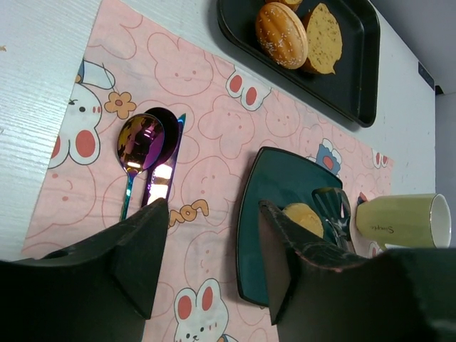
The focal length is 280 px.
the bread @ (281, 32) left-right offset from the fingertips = 71mm right
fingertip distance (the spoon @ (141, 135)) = 114mm
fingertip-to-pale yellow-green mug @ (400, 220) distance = 363mm
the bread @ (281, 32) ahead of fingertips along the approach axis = 248mm
